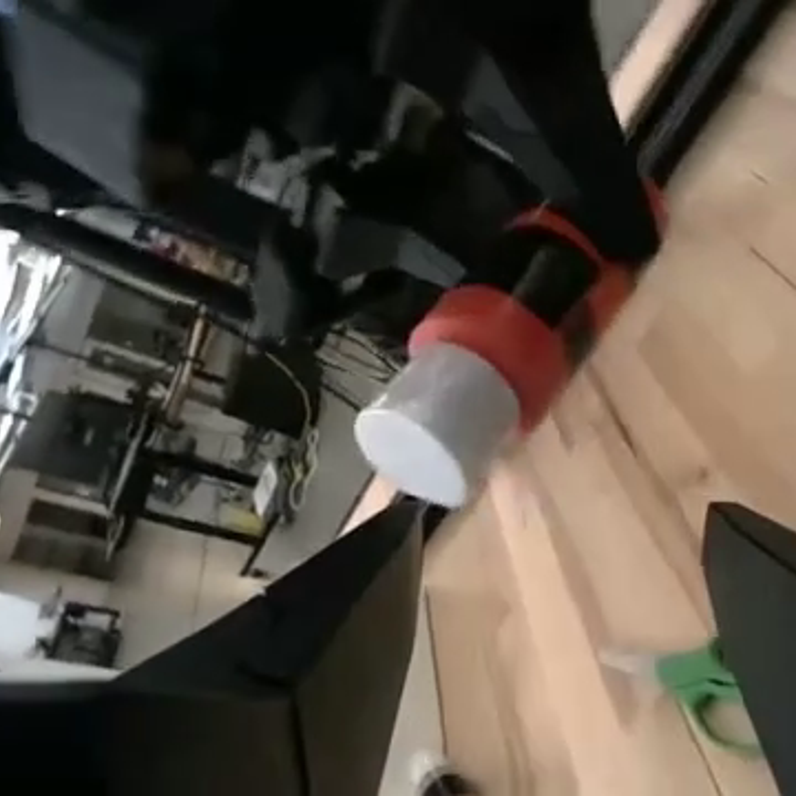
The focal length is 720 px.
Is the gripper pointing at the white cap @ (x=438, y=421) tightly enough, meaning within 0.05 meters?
Yes.
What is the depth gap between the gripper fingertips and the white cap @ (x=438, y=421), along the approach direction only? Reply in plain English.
Only counting the approach direction, the white cap @ (x=438, y=421) is forward of the fingertip plane by 1.0 inches.
